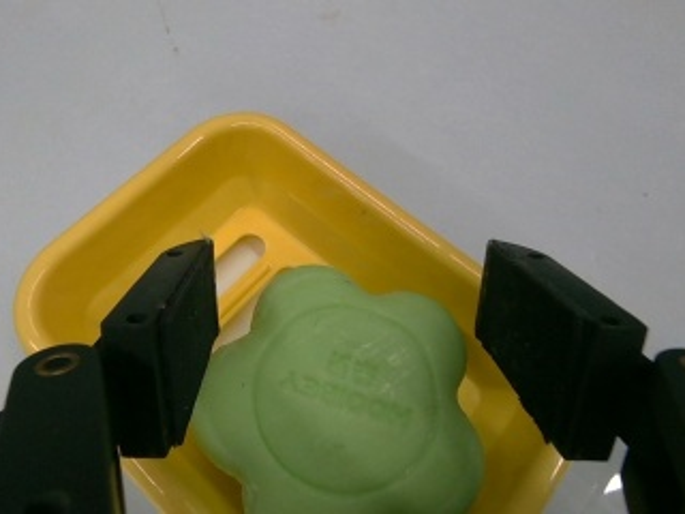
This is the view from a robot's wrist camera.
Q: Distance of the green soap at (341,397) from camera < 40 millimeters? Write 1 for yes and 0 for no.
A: 0
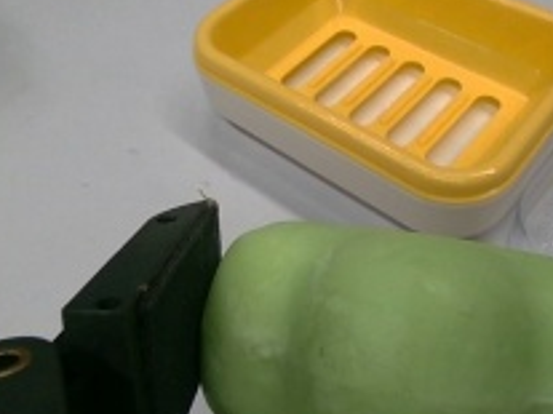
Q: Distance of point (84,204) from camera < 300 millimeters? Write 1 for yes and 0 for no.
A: 1
